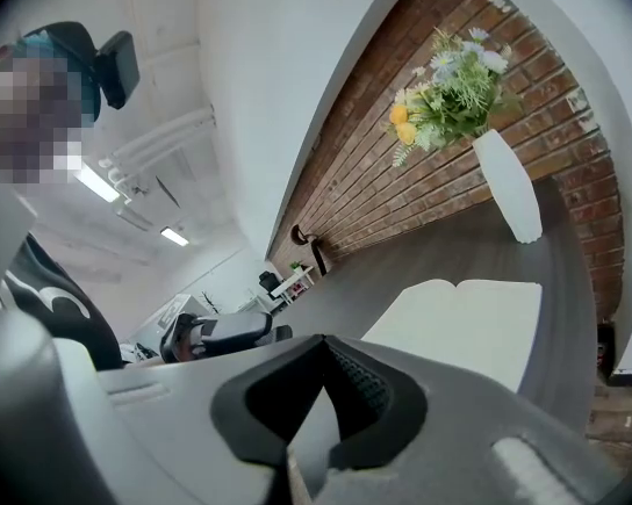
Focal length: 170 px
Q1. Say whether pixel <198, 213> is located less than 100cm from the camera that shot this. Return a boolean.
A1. False

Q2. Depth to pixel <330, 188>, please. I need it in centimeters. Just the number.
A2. 106.4

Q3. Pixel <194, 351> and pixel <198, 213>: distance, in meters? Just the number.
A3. 4.280

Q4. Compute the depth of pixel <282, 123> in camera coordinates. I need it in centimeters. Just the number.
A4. 80.6

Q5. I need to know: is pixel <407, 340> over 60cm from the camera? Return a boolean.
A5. False

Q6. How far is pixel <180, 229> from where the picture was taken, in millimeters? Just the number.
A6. 3498

